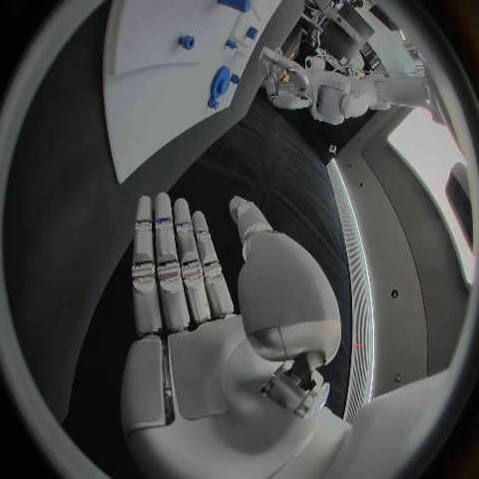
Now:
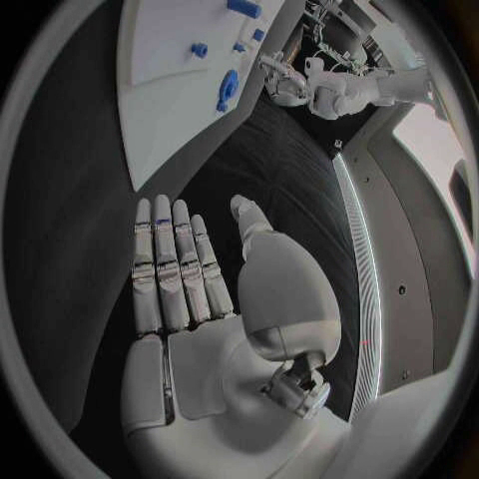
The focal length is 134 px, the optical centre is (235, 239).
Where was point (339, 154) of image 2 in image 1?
[333, 159]
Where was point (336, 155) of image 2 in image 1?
[330, 160]
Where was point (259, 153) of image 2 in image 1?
[254, 155]
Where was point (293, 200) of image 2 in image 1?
[287, 203]
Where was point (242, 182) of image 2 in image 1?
[236, 183]
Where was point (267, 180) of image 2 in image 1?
[261, 182]
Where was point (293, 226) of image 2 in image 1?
[286, 228]
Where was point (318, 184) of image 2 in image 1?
[312, 188]
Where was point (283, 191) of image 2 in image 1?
[277, 193]
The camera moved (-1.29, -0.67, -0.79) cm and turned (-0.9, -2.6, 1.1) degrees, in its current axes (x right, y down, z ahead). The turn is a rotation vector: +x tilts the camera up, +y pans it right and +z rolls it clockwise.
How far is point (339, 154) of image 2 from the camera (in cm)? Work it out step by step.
Match in image 1: (333, 159)
Lens distortion: too large to triangulate
Estimated depth: about 225.0 cm
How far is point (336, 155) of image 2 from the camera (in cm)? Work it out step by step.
Match in image 1: (330, 160)
Lens distortion: too large to triangulate
Estimated depth: about 231.0 cm
